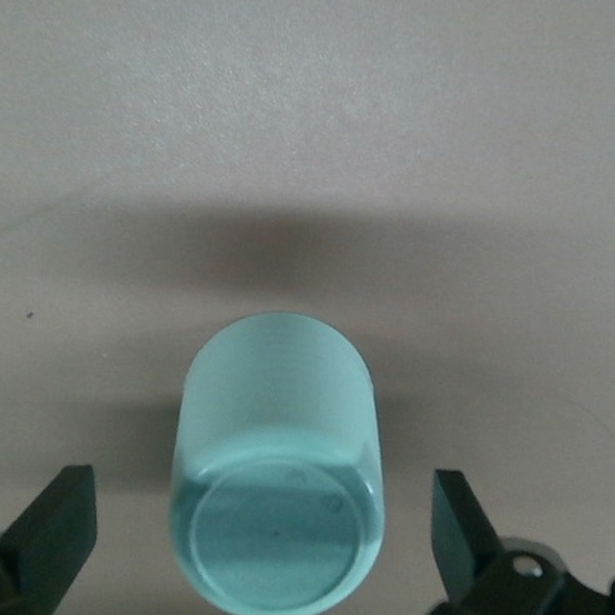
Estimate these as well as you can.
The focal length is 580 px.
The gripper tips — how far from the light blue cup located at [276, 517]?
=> Roughly 2.6 centimeters
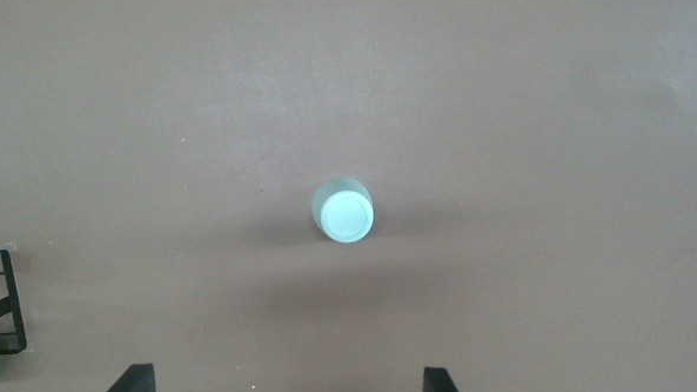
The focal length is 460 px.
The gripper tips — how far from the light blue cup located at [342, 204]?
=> Roughly 30.8 centimeters
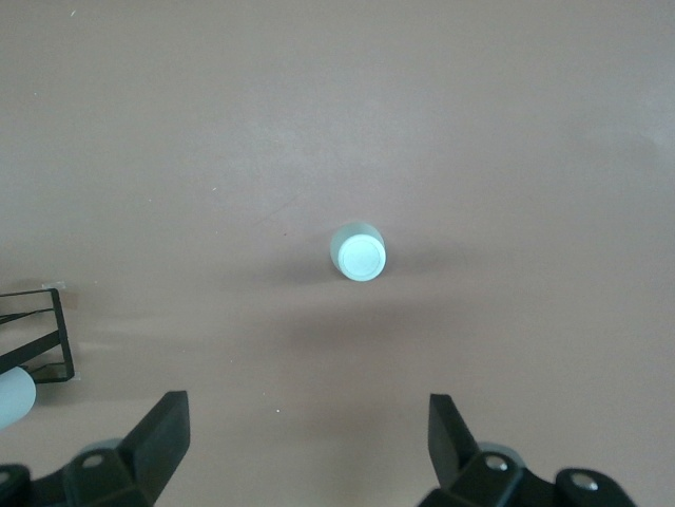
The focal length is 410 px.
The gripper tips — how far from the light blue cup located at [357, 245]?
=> Roughly 30.8 centimeters
